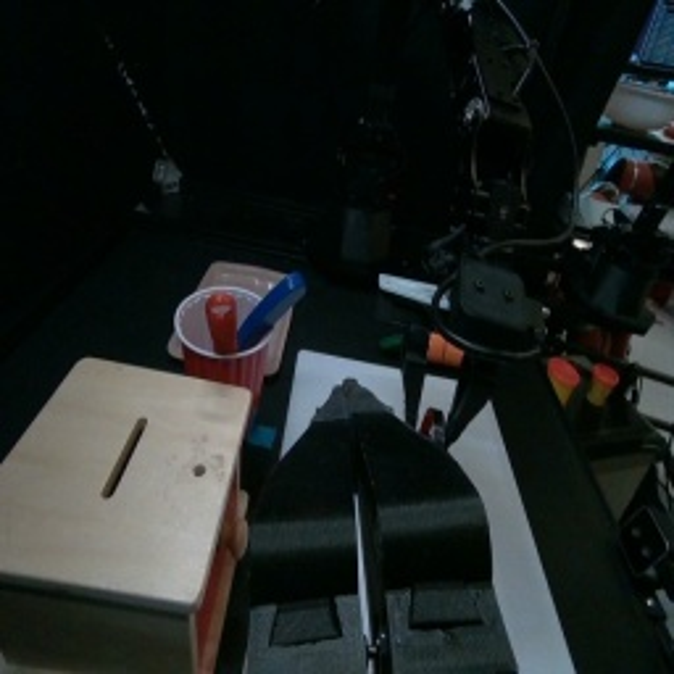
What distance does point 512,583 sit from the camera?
0.07m

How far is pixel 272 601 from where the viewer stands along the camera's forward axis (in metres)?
0.07

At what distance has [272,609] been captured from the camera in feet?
0.23

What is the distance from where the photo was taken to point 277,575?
71 mm

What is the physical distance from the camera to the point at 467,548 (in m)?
0.07
